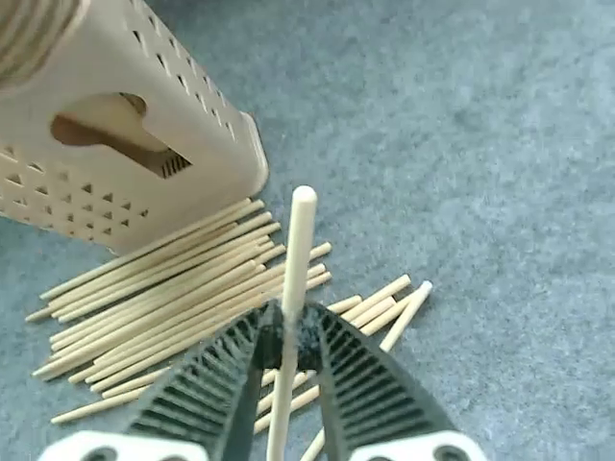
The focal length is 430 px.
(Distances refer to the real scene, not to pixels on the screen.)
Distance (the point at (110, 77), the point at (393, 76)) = 18 cm
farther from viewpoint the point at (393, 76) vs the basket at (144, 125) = the point at (393, 76)
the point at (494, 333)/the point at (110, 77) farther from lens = the point at (494, 333)
